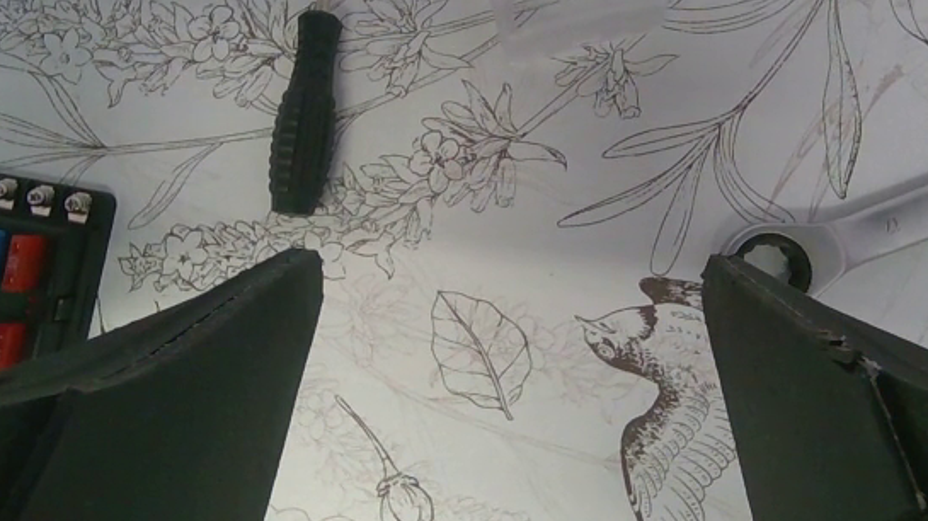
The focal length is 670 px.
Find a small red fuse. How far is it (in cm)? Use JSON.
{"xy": [26, 261], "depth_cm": 22.7}
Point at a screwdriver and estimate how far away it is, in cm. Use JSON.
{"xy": [302, 148], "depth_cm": 23.2}
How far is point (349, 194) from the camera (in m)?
0.246
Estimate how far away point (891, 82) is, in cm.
23.5
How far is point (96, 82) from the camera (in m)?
0.258
